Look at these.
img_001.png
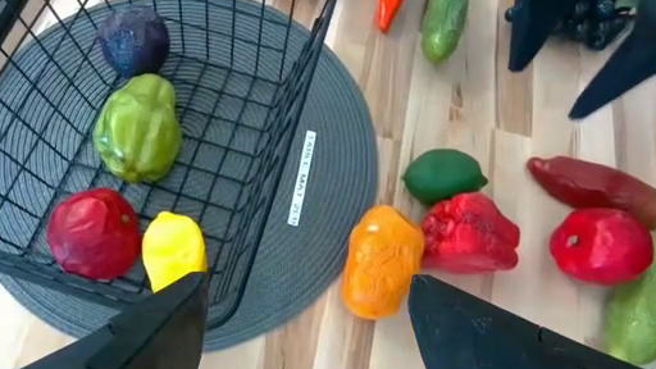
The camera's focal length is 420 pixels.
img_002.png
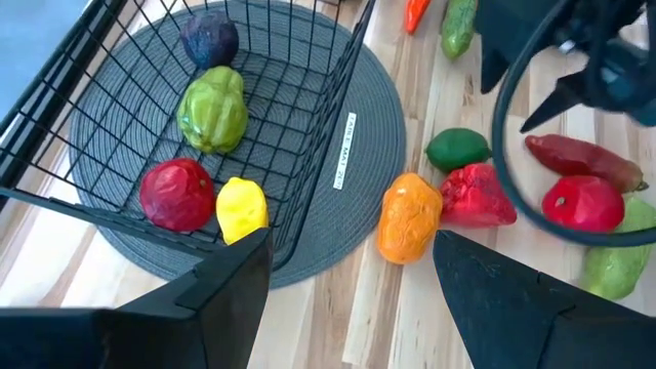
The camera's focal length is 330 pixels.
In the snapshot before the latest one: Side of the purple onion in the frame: left.
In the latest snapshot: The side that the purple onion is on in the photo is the left.
